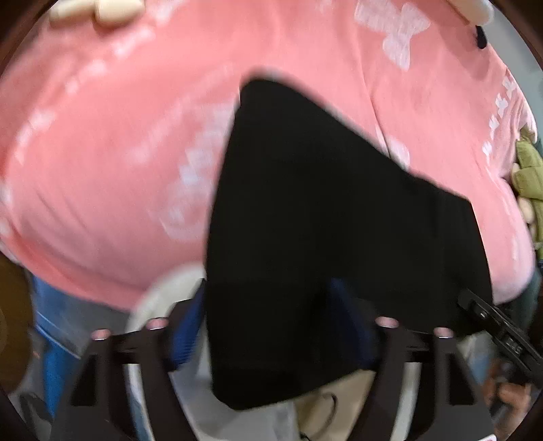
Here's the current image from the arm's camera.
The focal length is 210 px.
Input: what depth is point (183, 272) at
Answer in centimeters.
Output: 16.3 centimeters
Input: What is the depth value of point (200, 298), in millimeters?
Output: 91 millimeters
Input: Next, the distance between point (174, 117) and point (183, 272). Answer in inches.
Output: 6.5 inches
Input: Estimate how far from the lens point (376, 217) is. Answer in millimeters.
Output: 140 millimeters
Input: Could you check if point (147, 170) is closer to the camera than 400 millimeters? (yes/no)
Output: yes
